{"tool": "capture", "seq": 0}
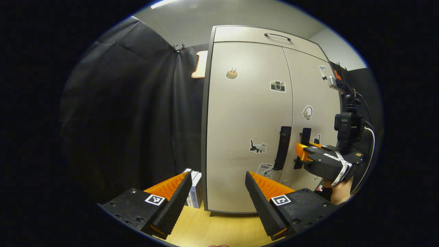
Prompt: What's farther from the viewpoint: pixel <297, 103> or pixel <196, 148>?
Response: Pixel <196, 148>

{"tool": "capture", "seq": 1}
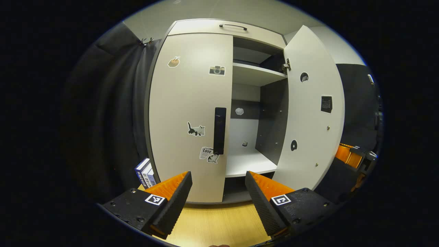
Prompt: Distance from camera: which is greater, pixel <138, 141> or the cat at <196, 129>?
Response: Pixel <138, 141>

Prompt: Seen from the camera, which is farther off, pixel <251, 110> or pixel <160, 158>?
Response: Pixel <251, 110>

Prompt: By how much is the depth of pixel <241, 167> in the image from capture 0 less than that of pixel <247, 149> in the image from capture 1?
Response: 330 mm

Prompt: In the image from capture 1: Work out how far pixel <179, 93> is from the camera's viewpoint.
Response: 272 mm

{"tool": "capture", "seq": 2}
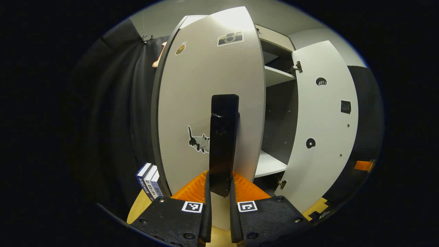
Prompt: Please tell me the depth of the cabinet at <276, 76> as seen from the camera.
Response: 360 mm

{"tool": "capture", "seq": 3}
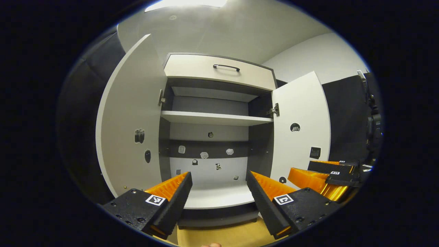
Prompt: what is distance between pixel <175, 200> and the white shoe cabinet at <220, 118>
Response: 355 mm

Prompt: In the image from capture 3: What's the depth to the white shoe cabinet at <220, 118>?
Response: 404 mm

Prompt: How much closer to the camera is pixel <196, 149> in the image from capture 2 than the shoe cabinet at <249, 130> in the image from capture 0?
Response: 117 mm

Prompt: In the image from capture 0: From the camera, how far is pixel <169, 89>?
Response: 683 mm

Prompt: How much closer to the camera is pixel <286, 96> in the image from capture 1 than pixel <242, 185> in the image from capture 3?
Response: 223 mm

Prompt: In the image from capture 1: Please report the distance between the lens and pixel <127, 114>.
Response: 550 mm

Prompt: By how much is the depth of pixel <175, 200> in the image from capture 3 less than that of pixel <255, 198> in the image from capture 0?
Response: 20 mm

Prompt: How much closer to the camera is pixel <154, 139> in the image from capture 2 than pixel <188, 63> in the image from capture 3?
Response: 108 mm

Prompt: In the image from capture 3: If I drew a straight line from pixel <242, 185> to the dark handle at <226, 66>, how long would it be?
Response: 720 mm

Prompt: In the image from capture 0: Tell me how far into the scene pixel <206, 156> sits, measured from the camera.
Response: 304 mm

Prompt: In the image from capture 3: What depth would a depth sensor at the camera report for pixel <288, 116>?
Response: 339 mm

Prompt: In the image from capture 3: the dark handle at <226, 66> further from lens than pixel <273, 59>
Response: No

